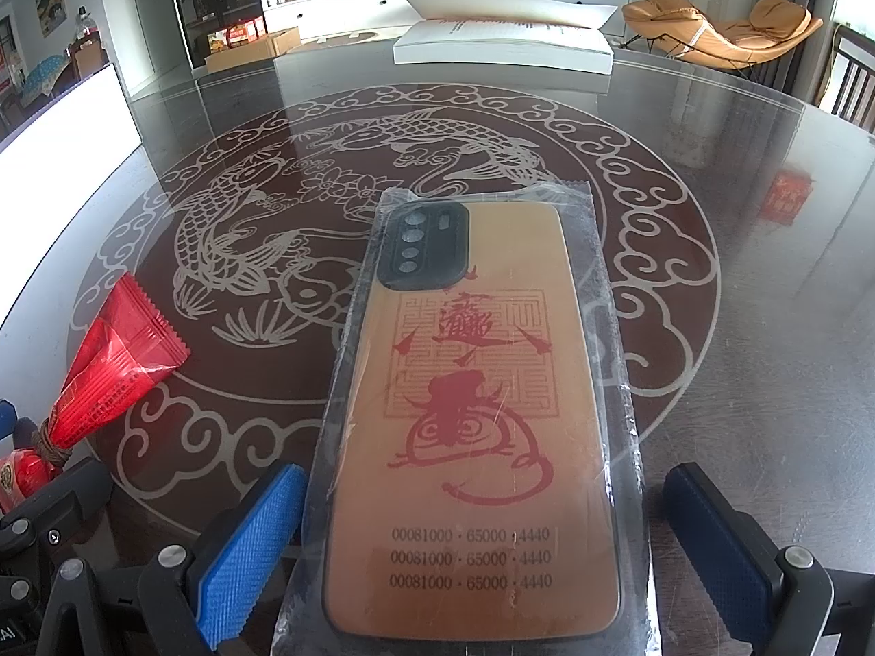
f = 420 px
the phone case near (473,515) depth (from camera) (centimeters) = 8.3
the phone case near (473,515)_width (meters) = 0.059
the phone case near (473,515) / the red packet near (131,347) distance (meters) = 0.130
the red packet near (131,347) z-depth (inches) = 4.4
